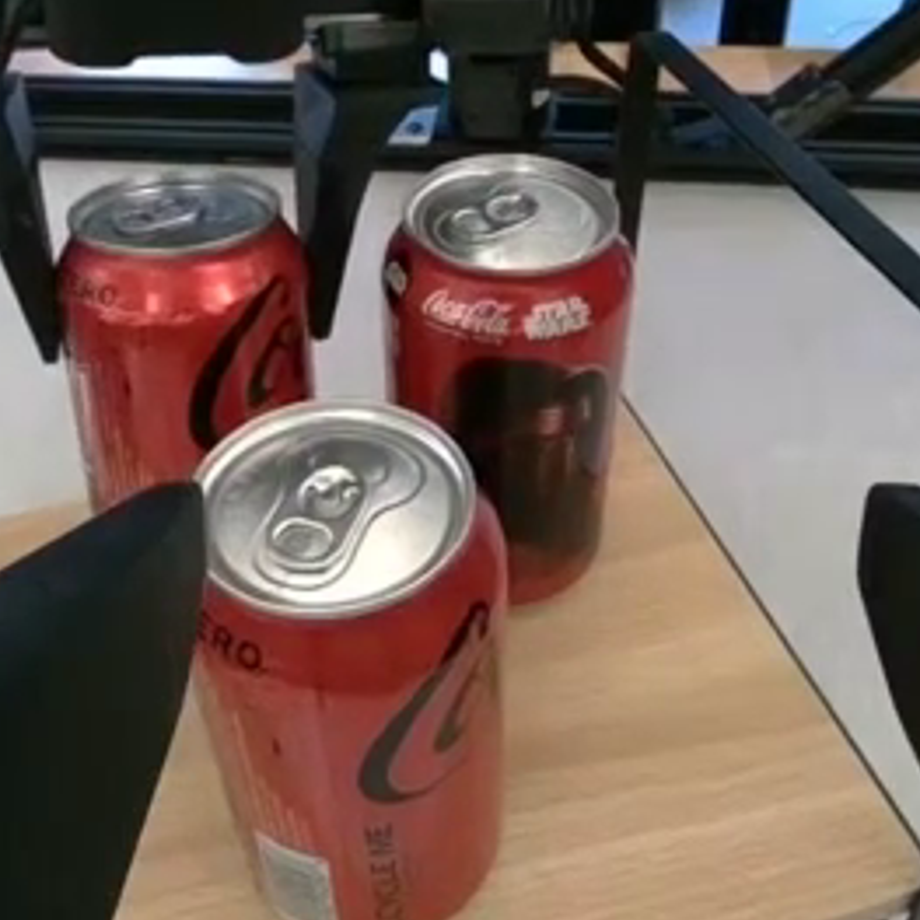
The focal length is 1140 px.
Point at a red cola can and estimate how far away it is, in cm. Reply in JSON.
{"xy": [505, 257], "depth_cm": 27.3}
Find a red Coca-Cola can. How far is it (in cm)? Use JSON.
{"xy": [358, 564], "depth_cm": 19.6}
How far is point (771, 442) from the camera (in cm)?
45.5
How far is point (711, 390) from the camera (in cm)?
48.2
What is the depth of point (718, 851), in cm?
27.1
